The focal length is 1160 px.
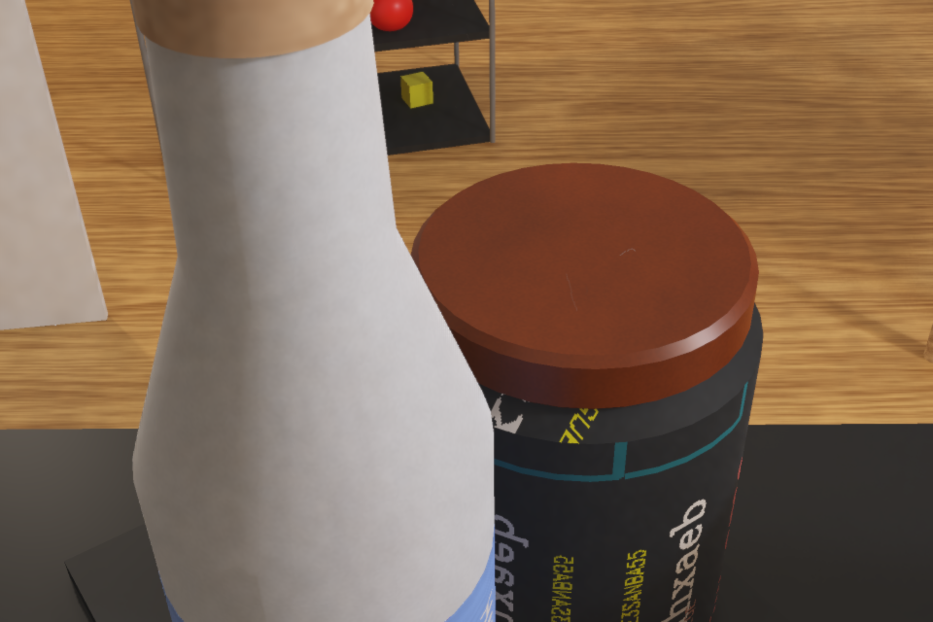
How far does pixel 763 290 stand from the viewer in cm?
159.9

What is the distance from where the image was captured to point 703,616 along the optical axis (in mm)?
310

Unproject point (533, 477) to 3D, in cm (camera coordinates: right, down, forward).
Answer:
(1.5, 3.7, 25.6)

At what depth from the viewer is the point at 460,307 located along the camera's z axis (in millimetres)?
252

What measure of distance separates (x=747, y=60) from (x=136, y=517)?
195.6 centimetres

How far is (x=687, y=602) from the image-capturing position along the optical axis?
29.5 centimetres

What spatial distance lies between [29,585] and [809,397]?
3.983 ft

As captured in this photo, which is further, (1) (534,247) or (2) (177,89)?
(1) (534,247)

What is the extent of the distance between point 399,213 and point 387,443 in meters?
1.607

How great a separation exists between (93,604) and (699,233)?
0.649ft

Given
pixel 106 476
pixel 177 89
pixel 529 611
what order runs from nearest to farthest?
pixel 177 89 → pixel 529 611 → pixel 106 476

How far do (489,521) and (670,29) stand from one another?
7.122ft

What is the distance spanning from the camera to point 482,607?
8.10 inches

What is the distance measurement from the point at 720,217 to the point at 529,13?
2127 mm

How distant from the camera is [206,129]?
14.4cm

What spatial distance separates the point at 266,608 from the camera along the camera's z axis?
0.581 ft

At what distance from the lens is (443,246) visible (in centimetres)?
27.0

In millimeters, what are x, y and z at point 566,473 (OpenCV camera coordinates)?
(22, 35, 253)

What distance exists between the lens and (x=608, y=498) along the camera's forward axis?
0.257 metres

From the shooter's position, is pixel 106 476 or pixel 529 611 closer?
pixel 529 611

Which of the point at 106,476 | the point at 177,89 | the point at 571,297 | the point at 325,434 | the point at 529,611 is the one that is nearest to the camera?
the point at 177,89

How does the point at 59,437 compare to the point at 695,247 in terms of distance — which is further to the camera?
the point at 59,437

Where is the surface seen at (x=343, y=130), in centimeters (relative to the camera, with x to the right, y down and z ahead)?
(-1.6, -2.3, 14.8)
